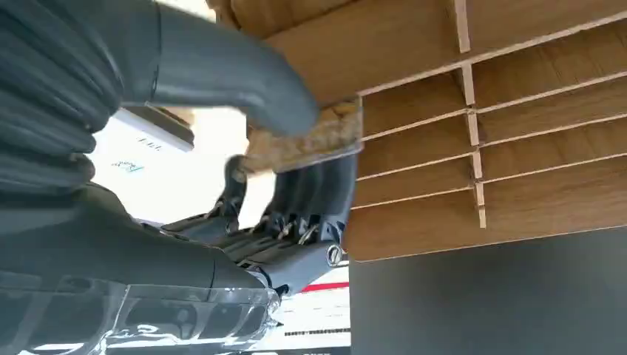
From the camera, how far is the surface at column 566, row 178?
Approximately 21.2 cm.
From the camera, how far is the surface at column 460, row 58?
Approximately 13.2 cm.
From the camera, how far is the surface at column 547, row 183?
Approximately 21.5 cm.
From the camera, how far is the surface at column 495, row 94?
Approximately 14.9 cm.
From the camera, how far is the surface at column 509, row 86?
Approximately 14.9 cm.
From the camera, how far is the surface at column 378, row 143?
Approximately 19.1 cm.
